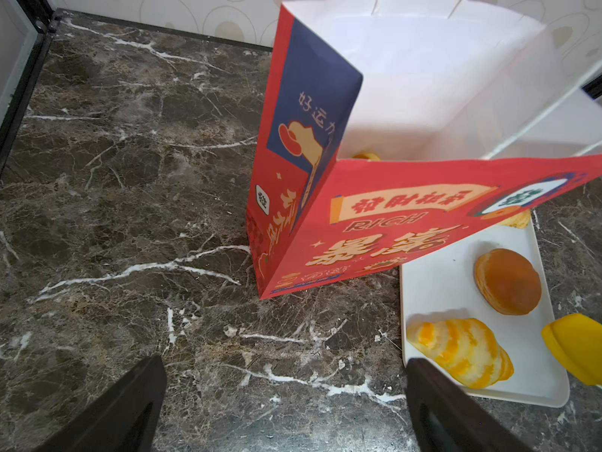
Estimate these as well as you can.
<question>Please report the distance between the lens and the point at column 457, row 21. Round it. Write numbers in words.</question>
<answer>Sixteen centimetres.</answer>
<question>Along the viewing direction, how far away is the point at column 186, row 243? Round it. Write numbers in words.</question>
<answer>Thirty-three centimetres.</answer>
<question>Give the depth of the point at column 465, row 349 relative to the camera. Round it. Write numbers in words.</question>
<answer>Thirty-four centimetres.</answer>
